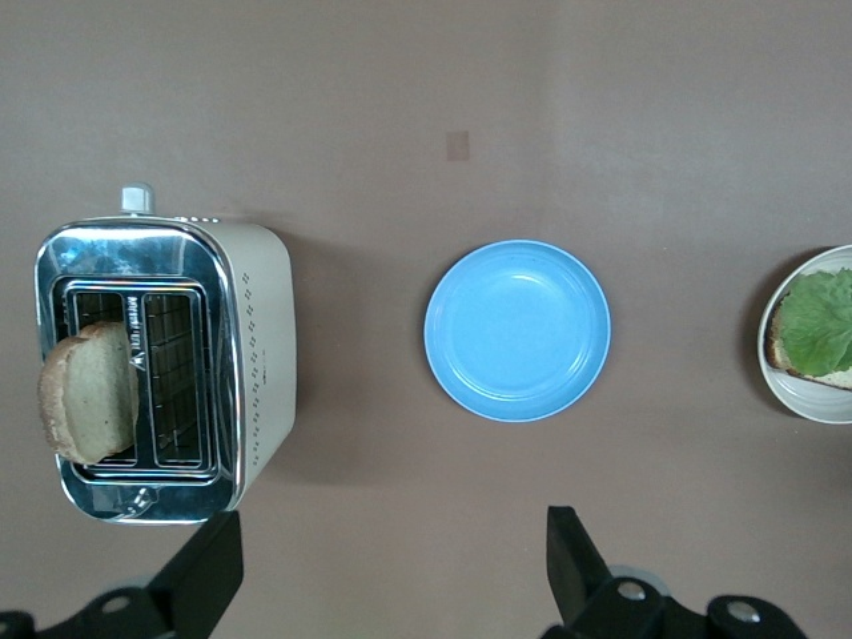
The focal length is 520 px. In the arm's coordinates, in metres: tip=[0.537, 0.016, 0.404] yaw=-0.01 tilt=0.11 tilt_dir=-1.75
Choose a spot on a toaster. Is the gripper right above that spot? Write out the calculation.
Toaster: at (200, 286)
Where the gripper would land: (427, 313)
Error right in the picture ≈ -0.166 m
Error up in the picture ≈ 0.049 m
Picture right, in the arm's axes = (cos(yaw), sin(yaw)) = (cos(-0.01), sin(-0.01)) = (1.000, -0.010)
Picture up, in the arm's axes = (-sin(yaw), cos(yaw)) = (0.010, 1.000)
Move = error right × picture right + error up × picture up = -0.166 × (1.000, -0.010) + 0.049 × (0.010, 1.000) = (-0.166, 0.051) m
New position = tip + move = (0.537, 0.016) + (-0.166, 0.051) = (0.371, 0.067) m
Length of the move = √((-0.166)² + 0.051²) = 0.174 m
Lined up (within 0.02 m)? 0.174 ≥ 0.02, so no
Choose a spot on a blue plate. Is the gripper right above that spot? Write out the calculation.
Blue plate: at (515, 333)
Where the gripper would land: (427, 313)
Error right in the picture ≈ 0.096 m
Error up in the picture ≈ -0.027 m
Picture right, in the arm's axes = (cos(yaw), sin(yaw)) = (cos(-0.01), sin(-0.01)) = (1.000, -0.010)
Picture up, in the arm's axes = (-sin(yaw), cos(yaw)) = (0.010, 1.000)
Move = error right × picture right + error up × picture up = 0.096 × (1.000, -0.010) + (-0.027) × (0.010, 1.000) = (0.096, -0.028) m
New position = tip + move = (0.537, 0.016) + (0.096, -0.028) = (0.633, -0.012) m
Length of the move = √(0.096² + (-0.028)²) = 0.100 m
Lined up (within 0.02 m)? 0.100 ≥ 0.02, so no
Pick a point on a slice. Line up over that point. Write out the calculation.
Slice: at (87, 382)
Where the gripper would land: (427, 313)
Error right in the picture ≈ -0.248 m
Error up in the picture ≈ -0.018 m
Picture right, in the arm's axes = (cos(yaw), sin(yaw)) = (cos(-0.01), sin(-0.01)) = (1.000, -0.010)
Picture up, in the arm's axes = (-sin(yaw), cos(yaw)) = (0.010, 1.000)
Move = error right × picture right + error up × picture up = -0.248 × (1.000, -0.010) + (-0.018) × (0.010, 1.000) = (-0.248, -0.016) m
New position = tip + move = (0.537, 0.016) + (-0.248, -0.016) = (0.289, 0.000) m
Length of the move = √((-0.248)² + (-0.016)²) = 0.249 m
Lined up before moving (within 0.02 m)? 0.249 ≥ 0.02, so no
